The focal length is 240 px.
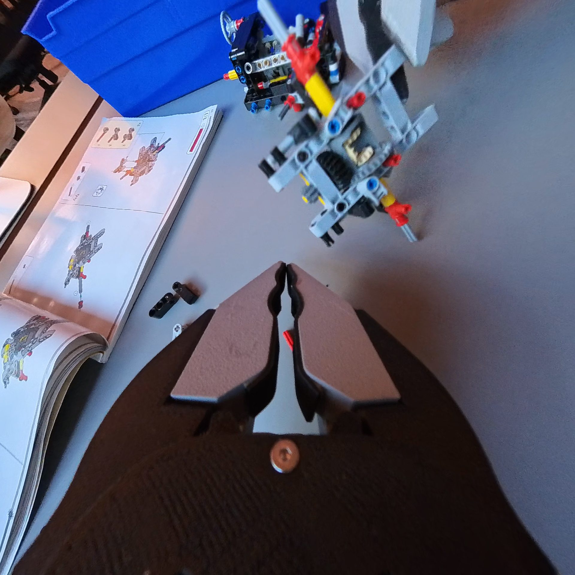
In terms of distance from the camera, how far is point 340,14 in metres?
0.151

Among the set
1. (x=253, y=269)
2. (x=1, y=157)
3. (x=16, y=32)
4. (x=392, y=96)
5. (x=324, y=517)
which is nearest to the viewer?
(x=324, y=517)

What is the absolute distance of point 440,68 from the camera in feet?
0.640

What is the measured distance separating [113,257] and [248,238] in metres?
0.140

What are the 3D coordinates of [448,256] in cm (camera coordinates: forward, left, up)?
(14.7, -9.8, 1.9)

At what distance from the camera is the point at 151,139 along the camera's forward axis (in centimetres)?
28.3

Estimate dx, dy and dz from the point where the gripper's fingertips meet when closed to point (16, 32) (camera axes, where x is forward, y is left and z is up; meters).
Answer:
(1.000, 1.292, 1.203)

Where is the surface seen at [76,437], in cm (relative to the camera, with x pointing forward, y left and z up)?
(18.4, 16.0, -11.4)

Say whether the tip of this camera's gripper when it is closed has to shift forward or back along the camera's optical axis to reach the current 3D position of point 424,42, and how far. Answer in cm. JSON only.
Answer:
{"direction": "back", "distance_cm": 5.1}

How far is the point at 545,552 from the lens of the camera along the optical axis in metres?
0.099

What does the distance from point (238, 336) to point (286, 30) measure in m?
0.120

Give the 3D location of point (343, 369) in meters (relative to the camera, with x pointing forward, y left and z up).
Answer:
(0.072, -0.017, -0.024)

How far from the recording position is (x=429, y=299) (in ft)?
0.468

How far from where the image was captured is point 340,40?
0.507ft

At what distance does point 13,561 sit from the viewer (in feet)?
0.543

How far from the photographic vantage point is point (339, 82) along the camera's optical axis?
22.3 centimetres

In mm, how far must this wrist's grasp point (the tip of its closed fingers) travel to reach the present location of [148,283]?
140

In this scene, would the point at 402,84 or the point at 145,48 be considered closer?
the point at 402,84

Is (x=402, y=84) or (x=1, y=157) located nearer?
(x=402, y=84)

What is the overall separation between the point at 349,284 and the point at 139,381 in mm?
127

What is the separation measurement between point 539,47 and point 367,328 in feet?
0.849

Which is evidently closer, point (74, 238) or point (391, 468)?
point (391, 468)

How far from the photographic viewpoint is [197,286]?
19.7 cm

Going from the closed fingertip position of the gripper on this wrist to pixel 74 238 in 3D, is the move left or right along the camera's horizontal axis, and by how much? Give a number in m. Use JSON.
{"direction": "left", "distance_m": 0.231}

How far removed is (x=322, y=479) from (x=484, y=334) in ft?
0.423

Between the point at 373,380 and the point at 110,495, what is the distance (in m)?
0.063

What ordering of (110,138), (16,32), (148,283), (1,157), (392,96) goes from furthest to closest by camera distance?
1. (16,32)
2. (1,157)
3. (110,138)
4. (148,283)
5. (392,96)
